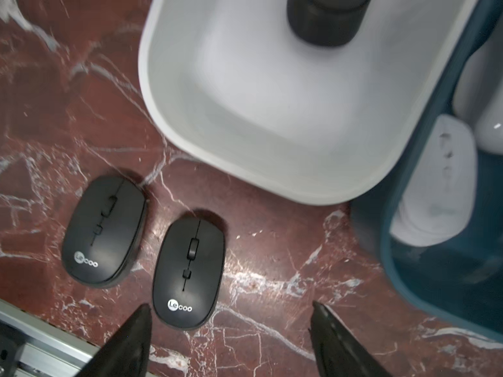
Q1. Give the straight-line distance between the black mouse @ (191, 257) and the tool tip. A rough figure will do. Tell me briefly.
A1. The black mouse @ (191, 257) lies roughly 95mm from the fingertips.

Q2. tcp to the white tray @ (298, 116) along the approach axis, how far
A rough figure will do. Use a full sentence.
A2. Projected onto the approach axis, the distance from the fingertips to the white tray @ (298, 116) comes to 135mm.

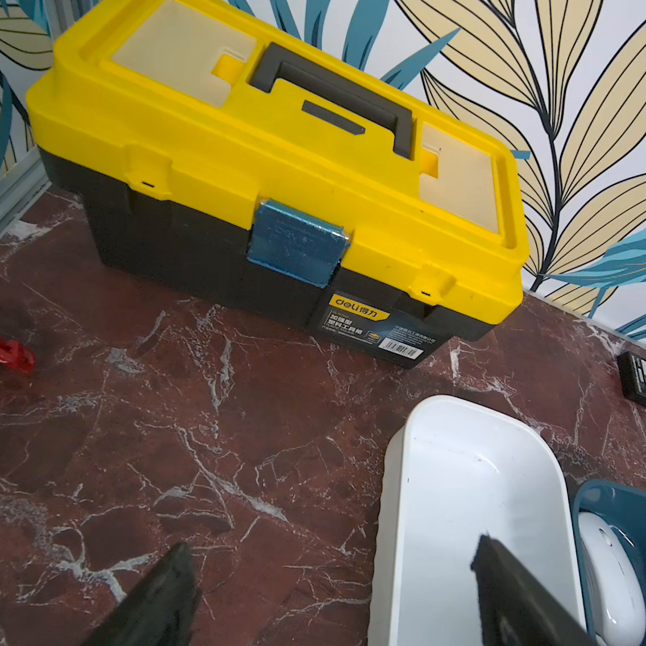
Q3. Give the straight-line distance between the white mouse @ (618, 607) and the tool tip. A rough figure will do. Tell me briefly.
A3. The white mouse @ (618, 607) lies roughly 410mm from the fingertips.

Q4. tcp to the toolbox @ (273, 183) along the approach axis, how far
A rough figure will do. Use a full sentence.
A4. Projected onto the approach axis, the distance from the fingertips to the toolbox @ (273, 183) comes to 202mm.

